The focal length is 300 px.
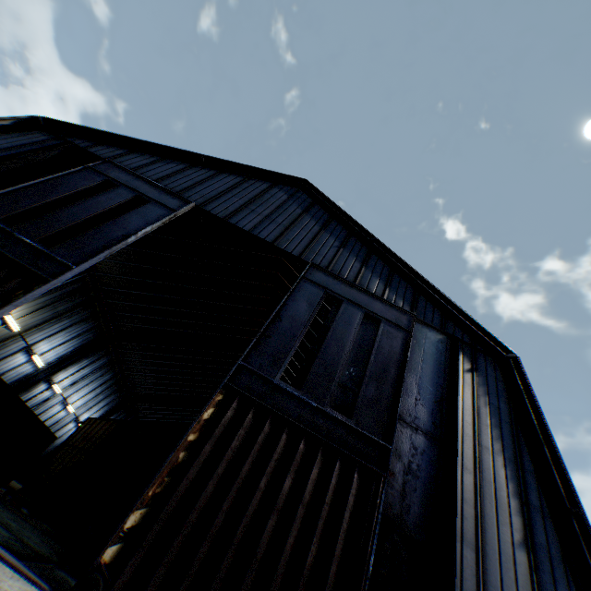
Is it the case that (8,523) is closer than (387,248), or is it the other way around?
(8,523)

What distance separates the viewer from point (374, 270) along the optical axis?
13.1m

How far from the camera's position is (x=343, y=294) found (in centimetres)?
1123

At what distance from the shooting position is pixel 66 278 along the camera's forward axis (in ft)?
28.4

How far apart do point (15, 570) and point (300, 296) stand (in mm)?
8582

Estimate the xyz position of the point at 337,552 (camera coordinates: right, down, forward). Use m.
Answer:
(0.84, 5.15, 5.91)

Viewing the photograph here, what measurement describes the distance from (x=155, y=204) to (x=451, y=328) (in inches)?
508

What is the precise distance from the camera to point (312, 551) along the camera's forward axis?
19.1 feet

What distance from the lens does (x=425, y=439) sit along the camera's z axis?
8.23m

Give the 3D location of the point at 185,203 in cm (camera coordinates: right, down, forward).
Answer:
(-469, -390, 1255)

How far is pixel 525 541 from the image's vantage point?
281 inches

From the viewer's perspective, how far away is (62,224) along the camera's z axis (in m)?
9.92

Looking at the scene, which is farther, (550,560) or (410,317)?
(410,317)

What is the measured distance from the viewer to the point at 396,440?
8.00 m

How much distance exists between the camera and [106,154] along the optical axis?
13.8 m

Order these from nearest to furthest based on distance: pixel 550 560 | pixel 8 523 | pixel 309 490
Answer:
1. pixel 309 490
2. pixel 550 560
3. pixel 8 523

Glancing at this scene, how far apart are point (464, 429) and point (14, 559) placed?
34.1ft

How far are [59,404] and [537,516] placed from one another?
3365cm

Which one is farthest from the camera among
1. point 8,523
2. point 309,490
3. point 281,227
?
point 281,227

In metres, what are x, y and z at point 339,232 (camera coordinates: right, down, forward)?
(2.16, -3.11, 14.54)

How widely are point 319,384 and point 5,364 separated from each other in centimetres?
2354

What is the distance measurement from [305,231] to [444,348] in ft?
25.1

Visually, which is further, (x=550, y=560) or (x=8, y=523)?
(x=8, y=523)
